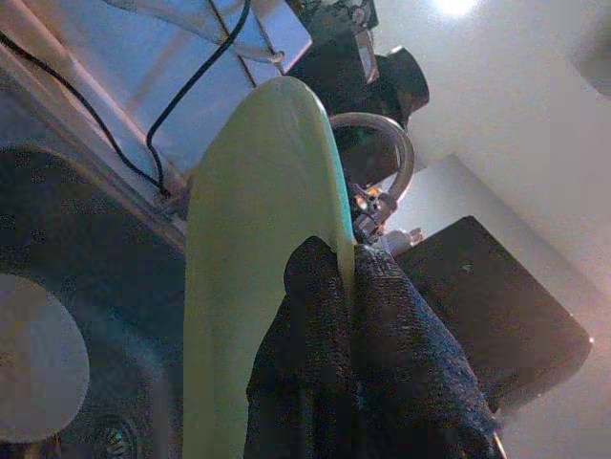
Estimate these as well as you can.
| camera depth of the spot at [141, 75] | 452 mm. |
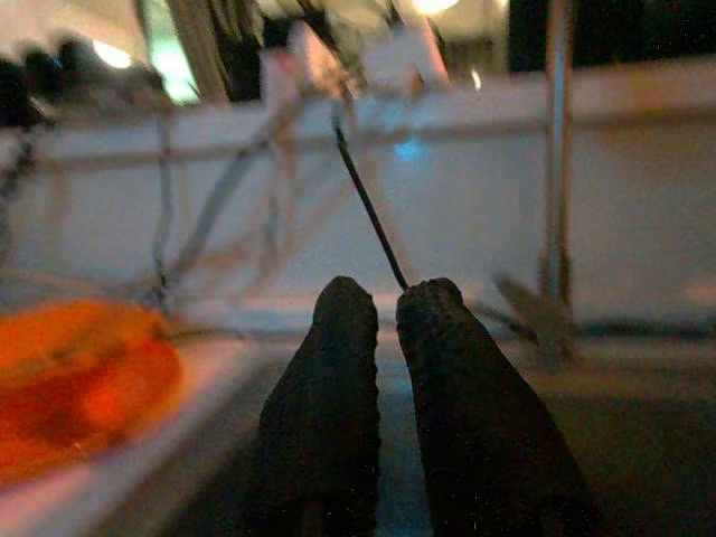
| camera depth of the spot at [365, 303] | 90 mm. |
